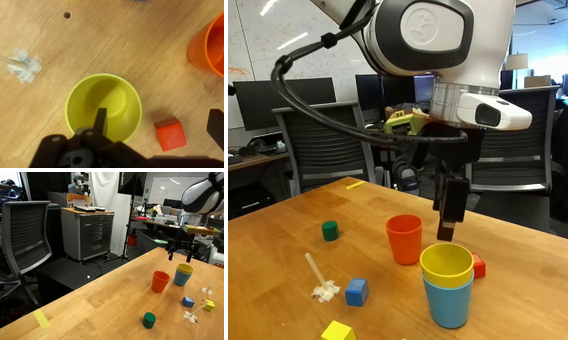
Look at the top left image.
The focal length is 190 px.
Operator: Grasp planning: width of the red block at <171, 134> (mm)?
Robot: It measures about 37 millimeters.
